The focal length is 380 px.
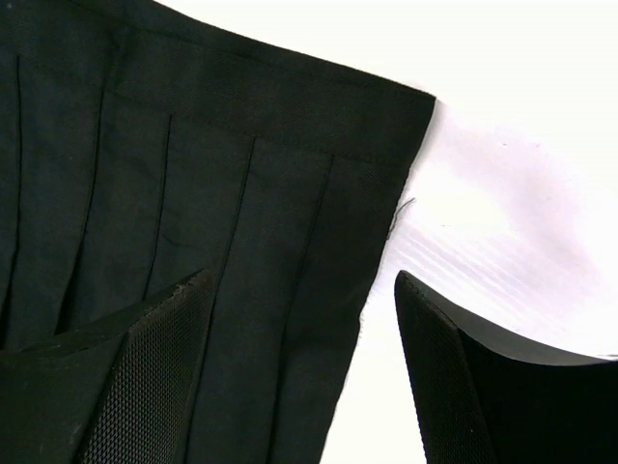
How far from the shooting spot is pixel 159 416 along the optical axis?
0.322 feet

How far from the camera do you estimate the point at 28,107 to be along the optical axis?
19.5 centimetres

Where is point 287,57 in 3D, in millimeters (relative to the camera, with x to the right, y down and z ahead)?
(-14, -79, 174)

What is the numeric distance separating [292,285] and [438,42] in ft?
0.45

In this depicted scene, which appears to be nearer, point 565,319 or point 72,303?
point 565,319

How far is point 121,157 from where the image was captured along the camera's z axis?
0.650 ft

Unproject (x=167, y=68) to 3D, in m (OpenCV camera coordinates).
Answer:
(-0.072, -0.077, 0.180)

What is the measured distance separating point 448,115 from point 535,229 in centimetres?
7.1

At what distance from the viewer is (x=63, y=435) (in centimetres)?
6.5

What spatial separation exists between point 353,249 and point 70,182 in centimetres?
16.0

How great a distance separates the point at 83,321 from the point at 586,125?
29.2cm

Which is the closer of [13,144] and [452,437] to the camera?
[452,437]

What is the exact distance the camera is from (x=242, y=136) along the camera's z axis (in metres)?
0.19

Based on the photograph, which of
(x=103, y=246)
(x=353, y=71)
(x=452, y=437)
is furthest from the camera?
(x=103, y=246)

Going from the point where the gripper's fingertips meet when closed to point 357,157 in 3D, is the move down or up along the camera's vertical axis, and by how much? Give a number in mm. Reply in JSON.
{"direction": "up", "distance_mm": 54}

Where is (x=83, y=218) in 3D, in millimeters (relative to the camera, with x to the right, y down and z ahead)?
(-133, -6, 213)

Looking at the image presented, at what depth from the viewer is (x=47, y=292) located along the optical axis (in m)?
0.23

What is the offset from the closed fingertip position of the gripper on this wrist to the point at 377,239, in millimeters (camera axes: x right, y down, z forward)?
(36, -14, 44)

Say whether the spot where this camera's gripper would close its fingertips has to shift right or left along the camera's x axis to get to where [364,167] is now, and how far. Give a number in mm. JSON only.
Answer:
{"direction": "right", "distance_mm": 28}

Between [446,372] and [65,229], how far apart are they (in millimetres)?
220

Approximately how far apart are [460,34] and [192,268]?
177 mm

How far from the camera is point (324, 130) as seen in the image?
7.08 inches

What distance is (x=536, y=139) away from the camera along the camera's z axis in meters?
0.17

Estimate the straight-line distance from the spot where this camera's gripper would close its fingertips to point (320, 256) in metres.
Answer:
0.05

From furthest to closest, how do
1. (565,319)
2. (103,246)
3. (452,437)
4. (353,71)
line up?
(103,246) > (565,319) > (353,71) > (452,437)

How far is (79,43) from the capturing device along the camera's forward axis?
181mm

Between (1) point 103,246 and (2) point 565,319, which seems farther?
(1) point 103,246
